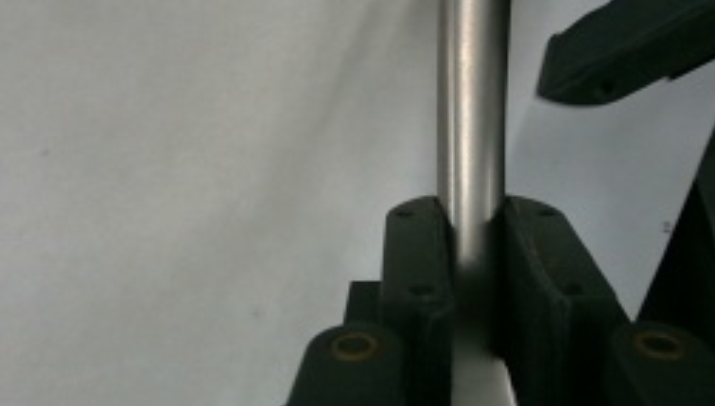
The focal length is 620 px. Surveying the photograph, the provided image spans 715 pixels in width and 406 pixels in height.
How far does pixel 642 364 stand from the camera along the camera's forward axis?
0.191 ft

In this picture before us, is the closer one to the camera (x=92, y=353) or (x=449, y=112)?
(x=449, y=112)

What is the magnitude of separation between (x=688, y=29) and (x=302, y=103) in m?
0.083

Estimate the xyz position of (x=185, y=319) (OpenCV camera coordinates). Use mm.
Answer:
(-38, 26, 141)

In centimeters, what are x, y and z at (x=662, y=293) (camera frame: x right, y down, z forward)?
(11.2, 3.3, 21.5)

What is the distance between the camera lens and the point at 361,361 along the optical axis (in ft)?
0.211

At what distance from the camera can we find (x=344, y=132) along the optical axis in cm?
14.6

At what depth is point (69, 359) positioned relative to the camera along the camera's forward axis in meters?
0.138

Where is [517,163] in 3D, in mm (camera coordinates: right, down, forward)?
(40, -10, 151)

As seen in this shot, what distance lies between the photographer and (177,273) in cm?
14.1

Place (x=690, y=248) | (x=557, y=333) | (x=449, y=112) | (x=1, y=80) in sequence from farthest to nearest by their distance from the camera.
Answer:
(x=690, y=248), (x=1, y=80), (x=449, y=112), (x=557, y=333)

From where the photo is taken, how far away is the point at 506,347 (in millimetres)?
86

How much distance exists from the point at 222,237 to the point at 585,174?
0.296 ft

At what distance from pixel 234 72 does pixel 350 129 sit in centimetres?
2.9

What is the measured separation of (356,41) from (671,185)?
0.090 meters

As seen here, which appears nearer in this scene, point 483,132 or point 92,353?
point 483,132

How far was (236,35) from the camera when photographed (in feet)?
0.473

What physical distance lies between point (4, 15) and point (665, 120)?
0.158 m

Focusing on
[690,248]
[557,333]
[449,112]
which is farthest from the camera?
[690,248]

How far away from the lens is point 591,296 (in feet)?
0.221

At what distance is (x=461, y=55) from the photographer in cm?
8.7

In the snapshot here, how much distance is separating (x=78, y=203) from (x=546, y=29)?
0.385 feet
